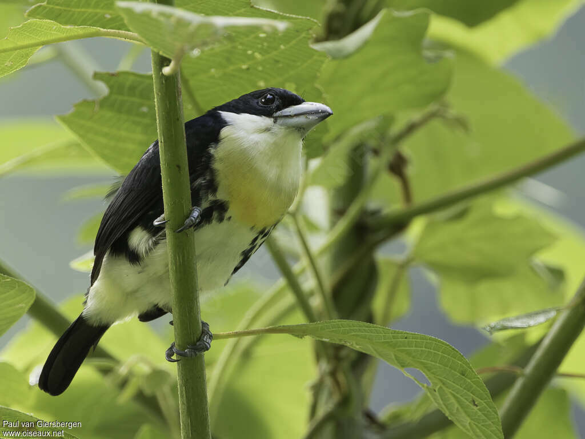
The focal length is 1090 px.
The point at (x=110, y=146) appears at a camera distance of 17 inches.
How much farther the point at (x=312, y=228) is than the black and white bird near (x=223, y=215) from the camera: 6 inches.
The estimated depth of the point at (x=372, y=3) from the camera is 21 inches.
A string stretched from the black and white bird near (x=223, y=215) to the point at (x=312, y=228) would measure 6 inches.
In camera coordinates, the point at (x=151, y=26) has a depth of 11 inches.
The Euclidean distance from the point at (x=372, y=3) to the point at (x=151, y=26) measures 11 inches.
